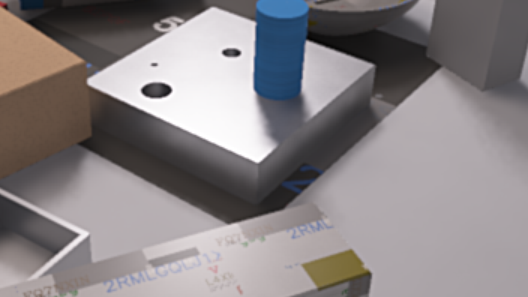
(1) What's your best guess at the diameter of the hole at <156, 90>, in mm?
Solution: 17 millimeters
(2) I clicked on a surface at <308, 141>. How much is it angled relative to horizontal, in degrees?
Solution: 90 degrees
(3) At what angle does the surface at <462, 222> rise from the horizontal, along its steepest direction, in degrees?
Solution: 0 degrees
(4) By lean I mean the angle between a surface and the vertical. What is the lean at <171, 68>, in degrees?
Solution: 90 degrees
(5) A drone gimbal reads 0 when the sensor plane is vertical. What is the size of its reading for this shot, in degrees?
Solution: 36 degrees
